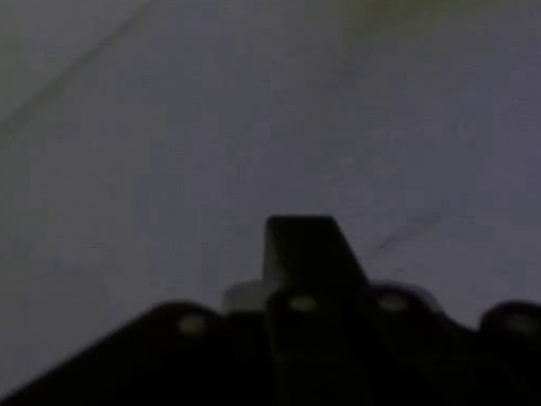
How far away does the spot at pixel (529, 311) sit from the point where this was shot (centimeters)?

That's 13.0 cm.

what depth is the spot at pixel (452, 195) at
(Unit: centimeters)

I'd say 40.9 cm.

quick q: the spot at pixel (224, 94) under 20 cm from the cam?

No.

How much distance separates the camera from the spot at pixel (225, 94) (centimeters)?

That's 47.0 cm.

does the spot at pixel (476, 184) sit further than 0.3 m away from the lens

Yes.

